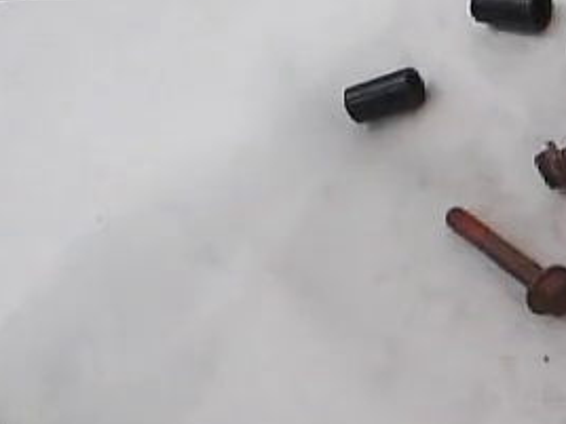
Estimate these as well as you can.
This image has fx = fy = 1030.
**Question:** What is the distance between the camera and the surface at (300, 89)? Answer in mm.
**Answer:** 524mm.

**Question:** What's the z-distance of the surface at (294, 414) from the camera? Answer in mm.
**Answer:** 431mm.

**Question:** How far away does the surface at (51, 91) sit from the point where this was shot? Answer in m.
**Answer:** 0.680m.

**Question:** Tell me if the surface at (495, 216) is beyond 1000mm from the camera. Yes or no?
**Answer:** No.

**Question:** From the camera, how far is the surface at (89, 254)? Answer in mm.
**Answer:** 574mm.

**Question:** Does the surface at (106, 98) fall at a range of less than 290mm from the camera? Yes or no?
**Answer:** No.

